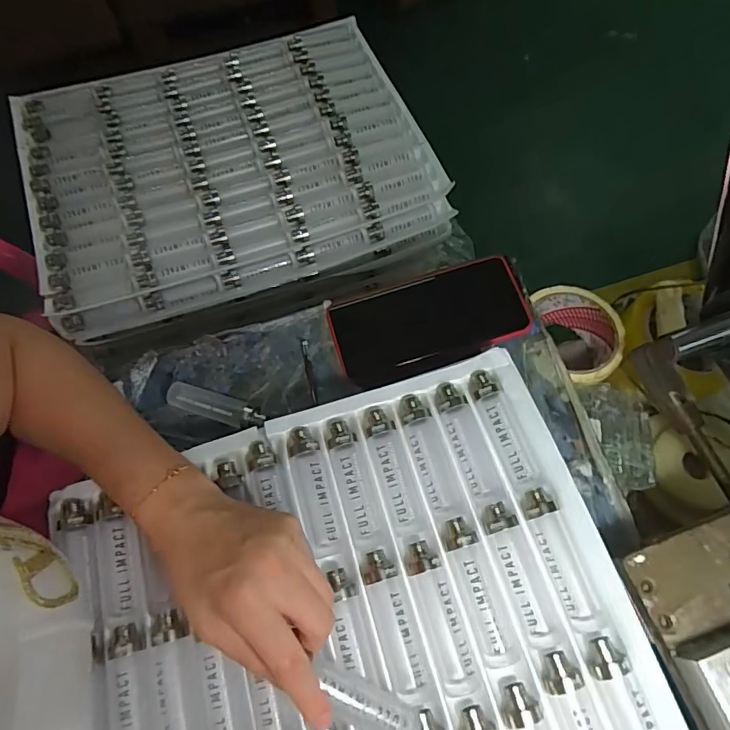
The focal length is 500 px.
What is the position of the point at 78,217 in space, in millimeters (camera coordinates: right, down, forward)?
(-312, -161, 550)

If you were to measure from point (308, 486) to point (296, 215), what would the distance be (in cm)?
34.7

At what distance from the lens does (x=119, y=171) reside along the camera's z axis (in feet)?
1.932

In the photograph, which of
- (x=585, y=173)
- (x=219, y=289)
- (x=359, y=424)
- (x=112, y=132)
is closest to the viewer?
(x=359, y=424)

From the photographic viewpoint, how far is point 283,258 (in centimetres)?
55.9

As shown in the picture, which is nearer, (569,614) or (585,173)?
(569,614)

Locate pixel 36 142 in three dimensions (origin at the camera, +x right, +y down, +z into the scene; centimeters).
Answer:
(-39.3, -26.6, 60.4)

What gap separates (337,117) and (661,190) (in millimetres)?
834

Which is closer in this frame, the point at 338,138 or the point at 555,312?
the point at 555,312

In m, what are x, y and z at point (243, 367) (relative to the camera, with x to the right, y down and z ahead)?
(-0.105, 0.003, 0.431)

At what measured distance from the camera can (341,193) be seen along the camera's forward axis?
0.577m

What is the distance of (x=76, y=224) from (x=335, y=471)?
432mm

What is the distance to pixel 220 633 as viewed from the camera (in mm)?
267

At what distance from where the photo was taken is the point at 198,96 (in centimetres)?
64.4

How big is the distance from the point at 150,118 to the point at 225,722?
0.648m

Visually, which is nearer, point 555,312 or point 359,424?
point 359,424

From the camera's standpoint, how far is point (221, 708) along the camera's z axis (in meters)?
0.285

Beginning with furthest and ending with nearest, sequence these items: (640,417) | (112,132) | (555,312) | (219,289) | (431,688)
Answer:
(112,132) > (219,289) > (555,312) > (640,417) > (431,688)

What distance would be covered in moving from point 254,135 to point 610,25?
122.2 centimetres

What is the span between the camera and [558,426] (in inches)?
15.45

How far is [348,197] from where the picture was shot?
0.575 metres

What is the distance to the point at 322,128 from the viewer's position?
24.43 inches

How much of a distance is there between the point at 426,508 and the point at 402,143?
0.457 metres
